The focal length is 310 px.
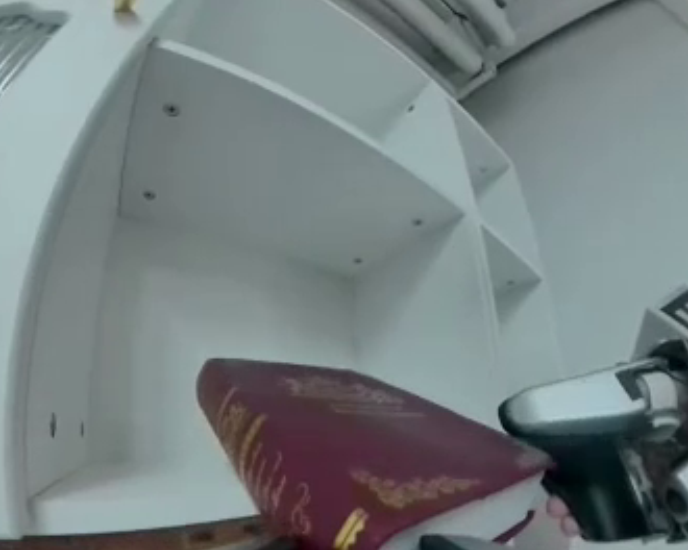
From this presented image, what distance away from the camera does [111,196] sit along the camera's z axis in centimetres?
29.0

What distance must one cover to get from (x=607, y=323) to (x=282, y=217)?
793 millimetres

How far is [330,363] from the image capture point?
1.546 ft

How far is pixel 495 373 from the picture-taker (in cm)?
32.4

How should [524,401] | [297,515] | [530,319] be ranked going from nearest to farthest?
[297,515] < [524,401] < [530,319]

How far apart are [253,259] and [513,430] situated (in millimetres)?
410

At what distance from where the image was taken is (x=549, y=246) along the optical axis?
853 mm

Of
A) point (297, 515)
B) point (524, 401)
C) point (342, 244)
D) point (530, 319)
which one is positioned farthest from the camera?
point (530, 319)

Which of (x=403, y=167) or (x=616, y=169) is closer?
(x=403, y=167)

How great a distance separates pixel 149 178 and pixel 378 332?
1.216ft

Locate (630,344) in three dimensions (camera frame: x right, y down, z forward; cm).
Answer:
(69.3, 11.6, 59.2)

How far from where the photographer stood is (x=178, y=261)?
0.394 meters

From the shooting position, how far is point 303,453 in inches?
4.00

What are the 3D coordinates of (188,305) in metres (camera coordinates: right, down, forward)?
(-0.195, 0.030, 0.379)

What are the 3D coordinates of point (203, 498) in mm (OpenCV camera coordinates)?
(-69, 100, 114)

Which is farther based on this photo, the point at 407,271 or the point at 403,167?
the point at 407,271

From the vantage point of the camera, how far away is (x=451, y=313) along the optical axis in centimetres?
39.1

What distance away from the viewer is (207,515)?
0.356ft

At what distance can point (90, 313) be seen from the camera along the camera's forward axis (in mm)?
271

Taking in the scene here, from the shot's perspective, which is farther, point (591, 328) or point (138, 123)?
point (591, 328)

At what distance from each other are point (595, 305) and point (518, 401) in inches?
31.16

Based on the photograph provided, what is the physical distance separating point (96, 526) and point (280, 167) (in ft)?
1.112

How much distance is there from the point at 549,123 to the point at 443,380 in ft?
3.463
